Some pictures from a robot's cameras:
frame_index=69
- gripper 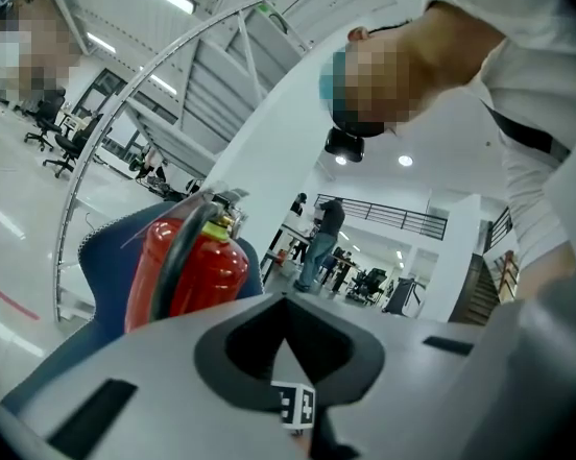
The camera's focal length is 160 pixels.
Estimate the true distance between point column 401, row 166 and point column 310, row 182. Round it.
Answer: 12 feet
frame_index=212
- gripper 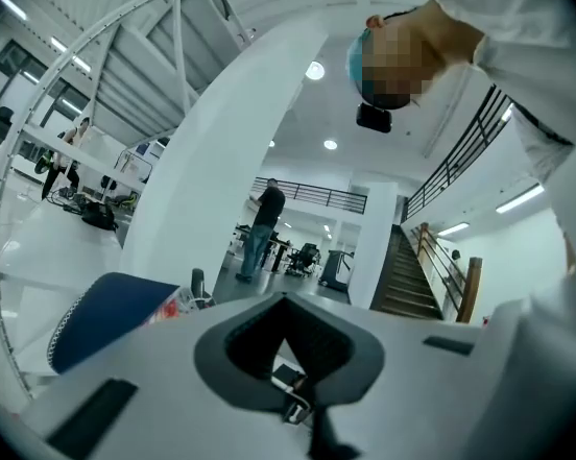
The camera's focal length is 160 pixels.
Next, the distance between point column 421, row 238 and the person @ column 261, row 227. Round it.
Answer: 12 feet
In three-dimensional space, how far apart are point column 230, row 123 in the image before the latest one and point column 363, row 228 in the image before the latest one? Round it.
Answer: 18 feet
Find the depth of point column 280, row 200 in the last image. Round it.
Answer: 7 feet
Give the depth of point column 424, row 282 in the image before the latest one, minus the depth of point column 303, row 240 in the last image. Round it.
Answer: -7 feet
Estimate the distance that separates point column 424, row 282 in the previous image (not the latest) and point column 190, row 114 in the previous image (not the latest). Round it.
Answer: 20 feet
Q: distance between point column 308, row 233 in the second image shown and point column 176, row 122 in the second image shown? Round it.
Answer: 18 feet
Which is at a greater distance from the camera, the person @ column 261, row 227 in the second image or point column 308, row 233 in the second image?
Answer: Point column 308, row 233 in the second image
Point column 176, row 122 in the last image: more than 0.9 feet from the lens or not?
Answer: Yes
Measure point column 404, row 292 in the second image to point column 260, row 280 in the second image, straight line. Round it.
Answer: 8 feet
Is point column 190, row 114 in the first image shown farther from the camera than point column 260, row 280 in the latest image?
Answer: No
